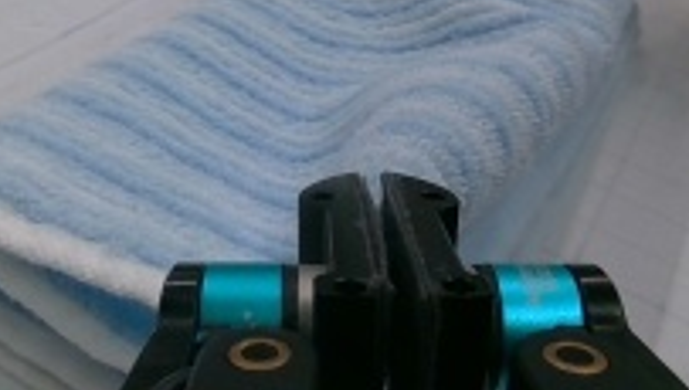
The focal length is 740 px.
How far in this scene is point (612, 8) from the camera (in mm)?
239

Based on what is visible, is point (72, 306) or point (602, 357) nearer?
point (602, 357)

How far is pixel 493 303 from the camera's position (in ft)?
0.269

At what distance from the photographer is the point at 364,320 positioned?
0.263 ft

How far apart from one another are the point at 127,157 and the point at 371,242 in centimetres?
9.9

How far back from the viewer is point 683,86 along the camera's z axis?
29.6 cm

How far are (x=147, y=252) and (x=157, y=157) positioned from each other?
45 millimetres

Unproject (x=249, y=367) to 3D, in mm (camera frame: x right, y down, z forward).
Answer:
(-9, 17, 70)

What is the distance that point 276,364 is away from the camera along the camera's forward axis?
0.071 m

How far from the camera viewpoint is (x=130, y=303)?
0.127 m

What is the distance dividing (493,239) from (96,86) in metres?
0.112

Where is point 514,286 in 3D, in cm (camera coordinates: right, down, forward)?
(1.9, 1.0, 8.5)

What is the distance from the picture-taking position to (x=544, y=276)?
0.086 m

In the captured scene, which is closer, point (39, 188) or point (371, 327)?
point (371, 327)

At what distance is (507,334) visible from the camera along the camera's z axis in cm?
8.1

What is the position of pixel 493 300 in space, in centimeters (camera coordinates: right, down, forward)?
(1.6, 1.2, 8.2)

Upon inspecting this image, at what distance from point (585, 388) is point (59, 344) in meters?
0.107

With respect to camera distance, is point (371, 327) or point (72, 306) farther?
point (72, 306)

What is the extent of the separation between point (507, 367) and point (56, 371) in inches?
3.74

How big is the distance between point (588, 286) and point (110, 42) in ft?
0.654

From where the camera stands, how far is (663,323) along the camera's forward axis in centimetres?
19.7
